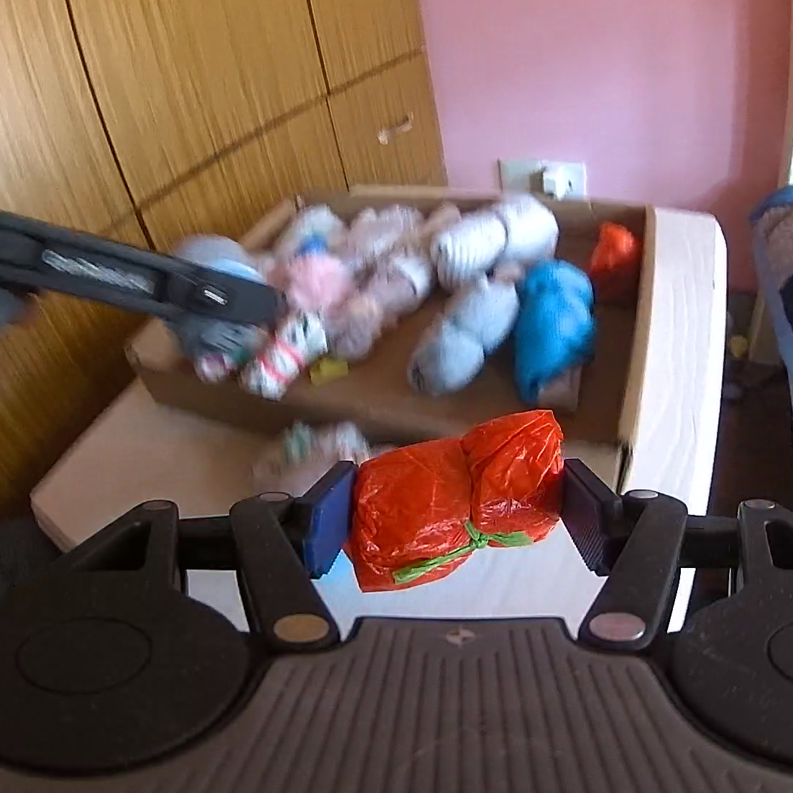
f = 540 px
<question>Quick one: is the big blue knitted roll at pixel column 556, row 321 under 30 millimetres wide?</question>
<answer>no</answer>
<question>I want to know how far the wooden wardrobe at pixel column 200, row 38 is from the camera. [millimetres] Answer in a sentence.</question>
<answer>Measured from the camera, the wooden wardrobe at pixel column 200, row 38 is 447 millimetres away.</answer>
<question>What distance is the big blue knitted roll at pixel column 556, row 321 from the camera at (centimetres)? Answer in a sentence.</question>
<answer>The z-distance from the camera to the big blue knitted roll at pixel column 556, row 321 is 28.7 centimetres.</answer>
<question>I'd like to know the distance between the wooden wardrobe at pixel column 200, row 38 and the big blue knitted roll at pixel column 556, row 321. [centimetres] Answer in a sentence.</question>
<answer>The vector from the wooden wardrobe at pixel column 200, row 38 to the big blue knitted roll at pixel column 556, row 321 has a length of 47.8 centimetres.</answer>
